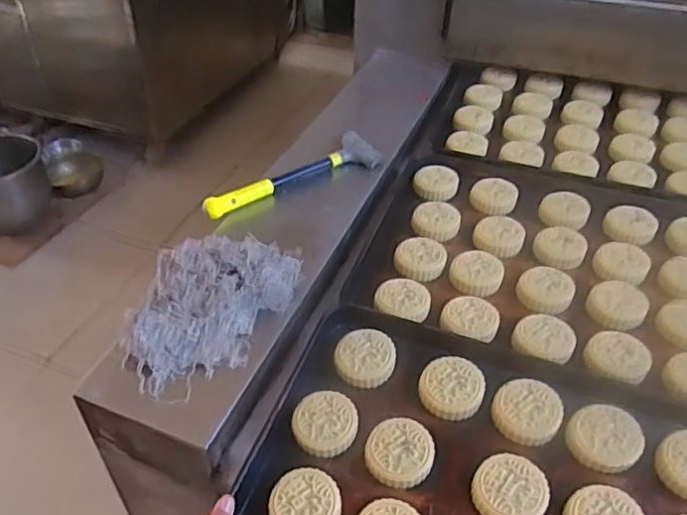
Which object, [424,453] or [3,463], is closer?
[424,453]

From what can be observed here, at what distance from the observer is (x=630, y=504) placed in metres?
0.590

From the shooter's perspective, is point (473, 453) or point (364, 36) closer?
point (473, 453)

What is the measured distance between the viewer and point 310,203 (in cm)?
93.7

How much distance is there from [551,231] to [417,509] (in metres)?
0.470

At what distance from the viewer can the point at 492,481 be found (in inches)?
24.01

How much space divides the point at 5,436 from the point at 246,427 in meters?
1.273

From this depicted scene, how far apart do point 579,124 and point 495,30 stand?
248 millimetres

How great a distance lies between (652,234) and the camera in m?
0.919

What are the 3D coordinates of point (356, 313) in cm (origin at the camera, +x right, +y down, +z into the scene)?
(1.7, 7.1, 76.9)

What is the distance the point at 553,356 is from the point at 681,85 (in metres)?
0.686

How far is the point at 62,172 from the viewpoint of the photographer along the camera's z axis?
2475 millimetres

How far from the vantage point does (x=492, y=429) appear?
67.2cm

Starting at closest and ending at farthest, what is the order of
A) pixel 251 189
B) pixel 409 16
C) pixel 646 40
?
pixel 251 189 < pixel 646 40 < pixel 409 16

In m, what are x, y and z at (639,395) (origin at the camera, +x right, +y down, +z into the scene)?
(0.351, 0.164, 0.727)

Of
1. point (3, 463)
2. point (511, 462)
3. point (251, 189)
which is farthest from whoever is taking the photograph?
point (3, 463)

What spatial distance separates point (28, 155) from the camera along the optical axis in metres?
2.192

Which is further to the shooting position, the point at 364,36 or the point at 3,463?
the point at 3,463

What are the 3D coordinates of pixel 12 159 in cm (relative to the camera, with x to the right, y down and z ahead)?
(-120.0, -35.5, 216.8)

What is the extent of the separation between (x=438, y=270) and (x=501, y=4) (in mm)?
610

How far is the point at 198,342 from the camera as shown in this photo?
701mm

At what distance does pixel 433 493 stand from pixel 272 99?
92.79 inches

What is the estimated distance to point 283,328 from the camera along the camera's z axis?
0.746 m
